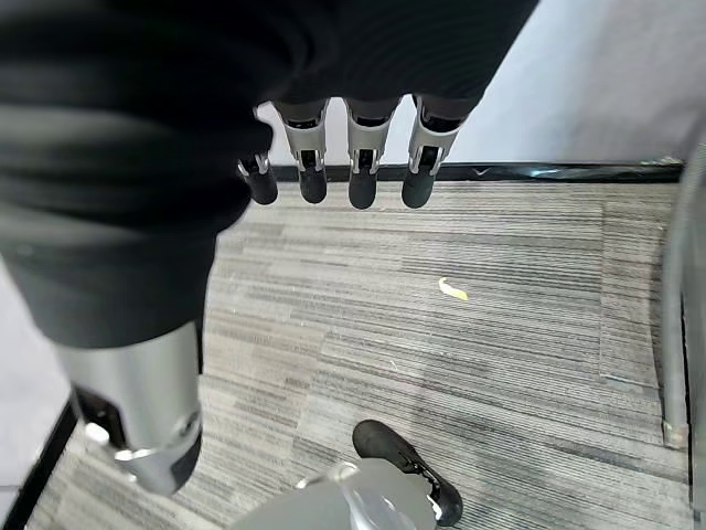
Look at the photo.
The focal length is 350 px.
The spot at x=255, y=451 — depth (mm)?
Somewhere near 644 mm.
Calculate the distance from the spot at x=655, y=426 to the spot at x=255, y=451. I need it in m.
Approximately 0.610 m.
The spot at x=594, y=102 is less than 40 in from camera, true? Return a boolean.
true
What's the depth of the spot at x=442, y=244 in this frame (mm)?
Looks like 688 mm.
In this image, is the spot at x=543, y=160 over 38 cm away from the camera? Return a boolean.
true
